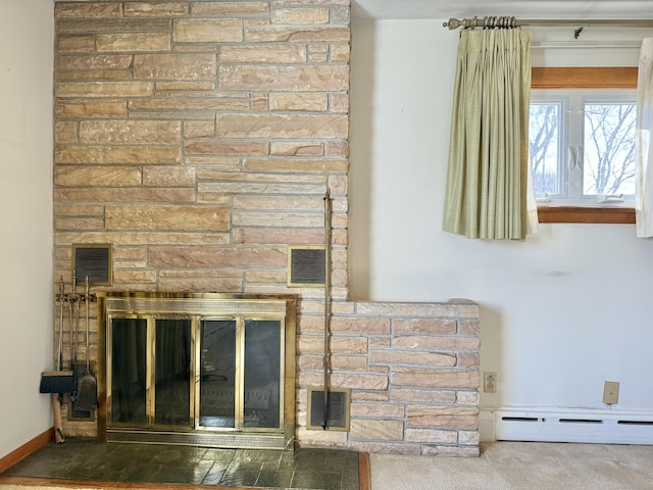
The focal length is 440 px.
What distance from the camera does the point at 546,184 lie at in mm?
2568

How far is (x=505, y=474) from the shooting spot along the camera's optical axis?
2119 mm

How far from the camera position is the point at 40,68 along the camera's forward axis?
229 centimetres

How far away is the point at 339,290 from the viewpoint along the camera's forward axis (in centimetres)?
233

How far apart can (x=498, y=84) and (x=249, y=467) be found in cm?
233

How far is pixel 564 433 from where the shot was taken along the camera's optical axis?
248 centimetres

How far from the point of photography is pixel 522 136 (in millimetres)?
2365

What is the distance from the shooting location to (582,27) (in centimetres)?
244

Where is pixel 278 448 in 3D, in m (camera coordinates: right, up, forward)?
(-0.25, -1.06, 2.29)

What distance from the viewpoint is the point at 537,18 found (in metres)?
2.43

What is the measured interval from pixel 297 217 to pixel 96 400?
4.76 ft

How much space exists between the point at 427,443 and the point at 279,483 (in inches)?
31.7

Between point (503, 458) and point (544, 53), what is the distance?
7.34 ft

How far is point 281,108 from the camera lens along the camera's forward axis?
234 cm

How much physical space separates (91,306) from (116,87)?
3.93 ft

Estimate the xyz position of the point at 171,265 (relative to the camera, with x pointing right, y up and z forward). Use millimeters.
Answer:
(-833, -113, 2367)

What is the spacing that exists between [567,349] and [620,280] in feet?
1.63

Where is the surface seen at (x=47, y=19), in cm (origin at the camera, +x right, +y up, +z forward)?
(-148, 119, 233)
